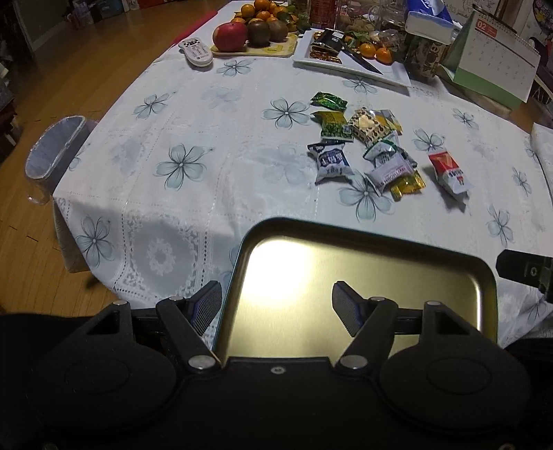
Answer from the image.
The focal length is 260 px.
Euclidean the surface at column 99, row 109–the surface at column 264, row 121: 1017 mm
the surface at column 264, row 121 distance from viewpoint: 374 mm
viewer distance to the surface at column 99, row 109: 878 mm
range the surface at column 291, row 53 to the surface at column 248, row 160: 319 mm
